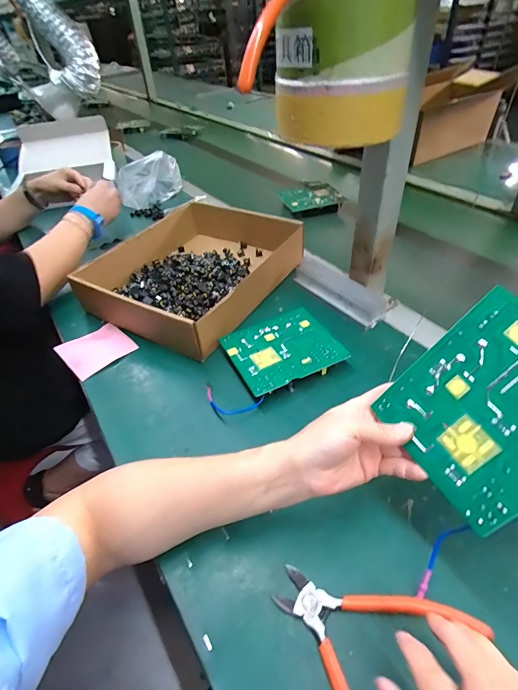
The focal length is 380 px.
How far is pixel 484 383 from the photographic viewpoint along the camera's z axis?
267 millimetres

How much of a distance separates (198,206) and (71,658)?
3.536ft

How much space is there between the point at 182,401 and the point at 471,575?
12.60 inches

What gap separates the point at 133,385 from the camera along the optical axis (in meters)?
0.479

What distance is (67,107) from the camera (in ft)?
4.185

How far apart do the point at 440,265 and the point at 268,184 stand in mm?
1073

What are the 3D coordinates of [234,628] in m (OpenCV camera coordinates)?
(-0.019, 0.215, 0.291)

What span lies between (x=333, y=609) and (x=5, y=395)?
0.641 m

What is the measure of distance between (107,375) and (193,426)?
5.65 inches

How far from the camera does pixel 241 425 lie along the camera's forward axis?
0.443 meters

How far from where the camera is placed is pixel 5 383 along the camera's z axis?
0.651 metres

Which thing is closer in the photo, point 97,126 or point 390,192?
point 390,192

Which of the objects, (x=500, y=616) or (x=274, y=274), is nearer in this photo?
(x=500, y=616)

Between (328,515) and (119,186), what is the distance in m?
0.814

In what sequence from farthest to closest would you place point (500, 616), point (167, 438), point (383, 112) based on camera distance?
1. point (167, 438)
2. point (383, 112)
3. point (500, 616)

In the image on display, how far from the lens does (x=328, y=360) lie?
45.7cm

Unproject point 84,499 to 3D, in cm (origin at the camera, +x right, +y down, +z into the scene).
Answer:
(-14.3, 12.6, 31.1)

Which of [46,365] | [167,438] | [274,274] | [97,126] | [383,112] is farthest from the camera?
[97,126]

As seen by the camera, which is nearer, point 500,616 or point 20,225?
point 500,616

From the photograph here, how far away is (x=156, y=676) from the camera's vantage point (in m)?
0.900

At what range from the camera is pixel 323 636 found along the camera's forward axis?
274 mm

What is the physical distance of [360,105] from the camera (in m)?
0.342

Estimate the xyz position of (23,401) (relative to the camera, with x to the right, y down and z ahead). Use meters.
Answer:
(-0.430, 0.103, 0.690)
